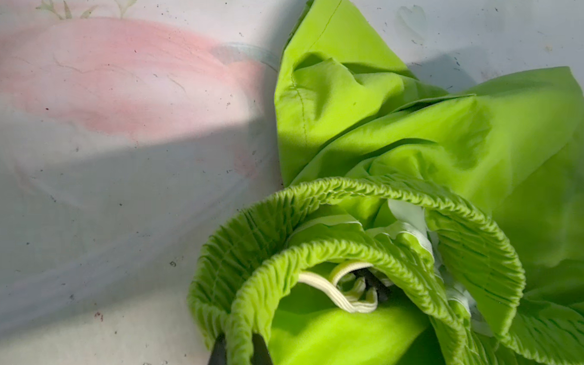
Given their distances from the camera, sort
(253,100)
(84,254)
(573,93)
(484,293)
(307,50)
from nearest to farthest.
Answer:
1. (84,254)
2. (484,293)
3. (253,100)
4. (307,50)
5. (573,93)

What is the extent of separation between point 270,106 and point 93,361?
0.172 meters

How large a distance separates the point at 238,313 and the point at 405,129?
0.166 meters

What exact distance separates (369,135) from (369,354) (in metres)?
0.116

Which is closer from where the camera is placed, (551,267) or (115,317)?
(115,317)

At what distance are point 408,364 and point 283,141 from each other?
0.135 metres

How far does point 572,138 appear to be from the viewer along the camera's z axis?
0.852ft

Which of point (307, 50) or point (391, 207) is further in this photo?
point (307, 50)

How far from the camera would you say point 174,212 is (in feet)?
0.519

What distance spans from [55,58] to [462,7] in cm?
38.2

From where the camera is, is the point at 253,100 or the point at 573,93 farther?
the point at 573,93

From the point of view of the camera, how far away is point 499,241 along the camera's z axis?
157 mm

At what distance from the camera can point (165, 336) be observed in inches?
5.65

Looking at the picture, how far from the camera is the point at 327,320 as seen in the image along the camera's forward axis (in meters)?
0.148

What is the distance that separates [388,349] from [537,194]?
0.566 feet

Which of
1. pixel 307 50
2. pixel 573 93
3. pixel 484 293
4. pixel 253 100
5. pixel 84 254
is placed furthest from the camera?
pixel 573 93

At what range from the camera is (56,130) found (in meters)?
0.135

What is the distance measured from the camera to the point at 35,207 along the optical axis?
0.125m

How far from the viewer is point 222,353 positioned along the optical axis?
0.081m

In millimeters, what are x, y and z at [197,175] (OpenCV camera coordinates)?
(-58, -4, 169)

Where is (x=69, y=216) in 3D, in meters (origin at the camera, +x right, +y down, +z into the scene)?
(-0.115, 0.017, 0.131)

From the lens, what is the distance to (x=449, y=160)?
21.3 cm

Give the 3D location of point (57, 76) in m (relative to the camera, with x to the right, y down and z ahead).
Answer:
(-0.132, -0.056, 0.141)
